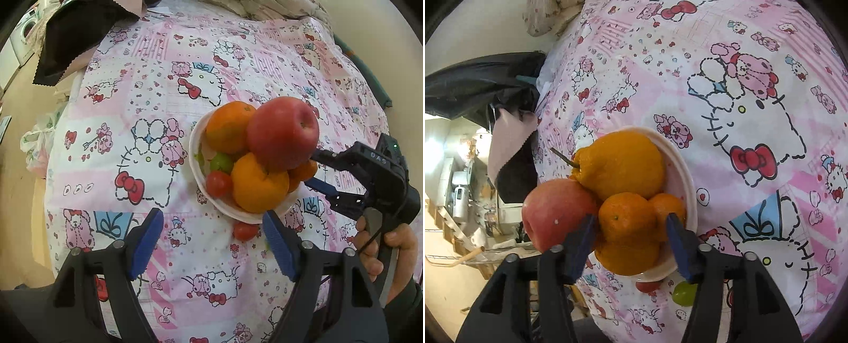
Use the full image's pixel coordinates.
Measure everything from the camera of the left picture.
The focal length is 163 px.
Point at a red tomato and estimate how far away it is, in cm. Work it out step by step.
Location: (218, 183)
Edge pixels: (219, 170), (219, 198)
Size in the image = 198 - 170 = 28 px
Actual size ≈ 3.4 cm
Depth = focal length · actual size / size in the image = 163 · 3.4 / 28 = 19.8 cm
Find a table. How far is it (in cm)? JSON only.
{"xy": [111, 132], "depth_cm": 20.8}
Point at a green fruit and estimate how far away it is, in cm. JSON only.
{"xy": [221, 162], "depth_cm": 21.9}
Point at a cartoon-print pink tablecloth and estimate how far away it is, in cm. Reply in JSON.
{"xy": [159, 79], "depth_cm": 26.3}
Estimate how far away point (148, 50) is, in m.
0.286
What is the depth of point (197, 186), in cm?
21.9
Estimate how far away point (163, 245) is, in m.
0.176
